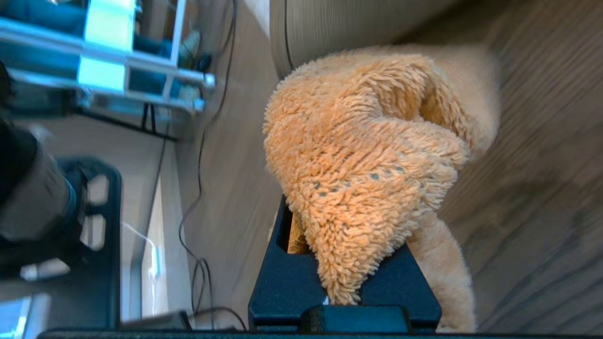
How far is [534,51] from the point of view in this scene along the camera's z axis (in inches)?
11.69

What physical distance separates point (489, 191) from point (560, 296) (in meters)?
0.109

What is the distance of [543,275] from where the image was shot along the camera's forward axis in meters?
0.273

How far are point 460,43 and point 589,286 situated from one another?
0.281m

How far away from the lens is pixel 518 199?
0.297 m

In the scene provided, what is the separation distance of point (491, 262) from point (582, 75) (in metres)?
0.191

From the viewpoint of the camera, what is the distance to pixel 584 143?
257 mm

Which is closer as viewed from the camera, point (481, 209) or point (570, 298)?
point (570, 298)

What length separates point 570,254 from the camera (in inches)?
10.16

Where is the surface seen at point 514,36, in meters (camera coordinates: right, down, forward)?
(0.221, -0.139, 0.314)

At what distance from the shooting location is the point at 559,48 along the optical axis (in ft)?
0.913

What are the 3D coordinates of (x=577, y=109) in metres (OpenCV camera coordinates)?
(0.240, -0.053, 0.263)

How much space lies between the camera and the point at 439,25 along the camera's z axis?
0.393 metres

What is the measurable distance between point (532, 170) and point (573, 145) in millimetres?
37

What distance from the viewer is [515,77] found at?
0.310 m

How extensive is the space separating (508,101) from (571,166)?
0.088 m

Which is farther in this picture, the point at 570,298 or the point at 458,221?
the point at 458,221

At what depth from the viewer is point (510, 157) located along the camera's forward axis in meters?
0.307

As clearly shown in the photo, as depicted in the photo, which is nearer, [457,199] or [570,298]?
[570,298]

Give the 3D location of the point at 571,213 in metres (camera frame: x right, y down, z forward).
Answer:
(0.233, 0.038, 0.260)

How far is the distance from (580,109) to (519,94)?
55 millimetres
